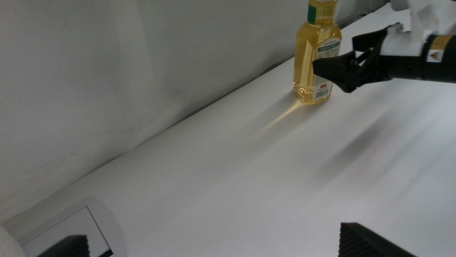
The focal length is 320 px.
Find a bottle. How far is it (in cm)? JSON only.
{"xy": [318, 35], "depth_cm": 46.7}
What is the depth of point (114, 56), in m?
0.40
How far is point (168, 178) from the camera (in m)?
0.49
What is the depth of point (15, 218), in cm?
46.1
